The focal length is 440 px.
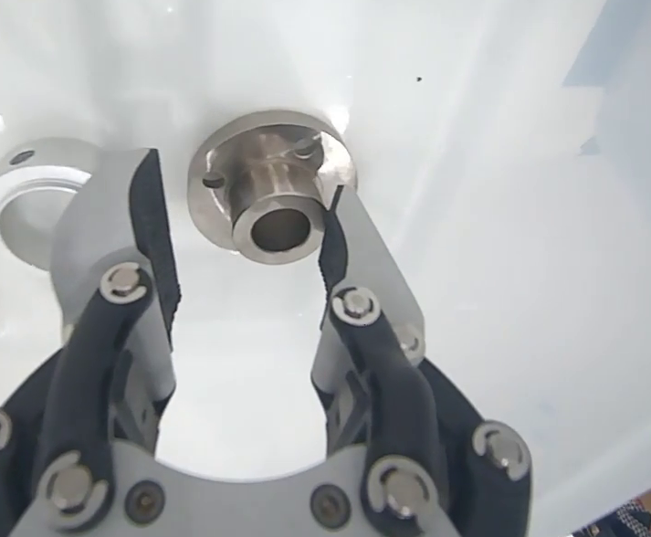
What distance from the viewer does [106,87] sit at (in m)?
0.11

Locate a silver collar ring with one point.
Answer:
(26, 194)

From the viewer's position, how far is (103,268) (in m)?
0.09

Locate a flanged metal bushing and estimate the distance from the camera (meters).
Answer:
(267, 190), 0.124 meters

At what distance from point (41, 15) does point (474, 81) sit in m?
0.13

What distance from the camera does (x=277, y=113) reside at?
0.13 m

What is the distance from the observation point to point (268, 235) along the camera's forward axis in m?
0.14

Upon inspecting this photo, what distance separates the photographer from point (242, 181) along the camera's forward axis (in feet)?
0.42

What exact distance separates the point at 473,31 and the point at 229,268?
117mm

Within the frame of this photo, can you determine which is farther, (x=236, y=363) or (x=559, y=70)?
(x=236, y=363)

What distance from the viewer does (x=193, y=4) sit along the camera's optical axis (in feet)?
0.32

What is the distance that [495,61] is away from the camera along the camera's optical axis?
0.13m

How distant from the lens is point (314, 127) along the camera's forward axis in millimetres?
130

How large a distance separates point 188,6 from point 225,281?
0.11 metres

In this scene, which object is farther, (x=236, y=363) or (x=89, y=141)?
(x=236, y=363)

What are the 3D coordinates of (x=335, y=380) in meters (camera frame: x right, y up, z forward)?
(0.002, -0.022, 0.093)

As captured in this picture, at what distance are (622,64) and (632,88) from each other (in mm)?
13

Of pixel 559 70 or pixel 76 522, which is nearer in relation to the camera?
pixel 76 522

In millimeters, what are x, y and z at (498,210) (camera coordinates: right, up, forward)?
(68, 23, 186)
